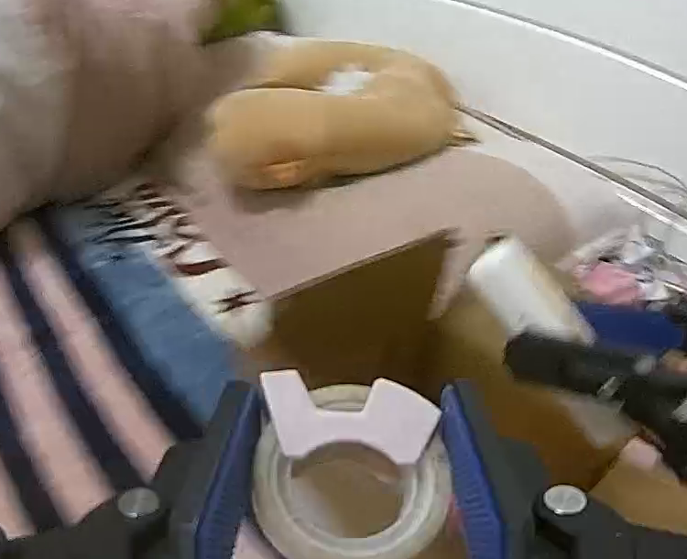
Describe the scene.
A gripper with blue-lined fingers holds a roll of tape and a white notched piece above an open box. Another dark gripper at the right is by a white cylindrical object. Behind them are striped and patterned fabrics and a curved tan cushion, next to a pale wall or panel.

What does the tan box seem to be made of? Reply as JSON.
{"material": "cardboard"}

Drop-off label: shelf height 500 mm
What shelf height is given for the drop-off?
500 mm

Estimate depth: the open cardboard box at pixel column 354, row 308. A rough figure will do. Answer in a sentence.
I'd estimate 12in.

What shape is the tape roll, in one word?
Ring

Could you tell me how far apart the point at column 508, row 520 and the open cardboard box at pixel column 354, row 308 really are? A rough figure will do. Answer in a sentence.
My estimate is 9in.

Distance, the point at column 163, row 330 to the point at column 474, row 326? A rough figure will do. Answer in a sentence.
My estimate is 11in.

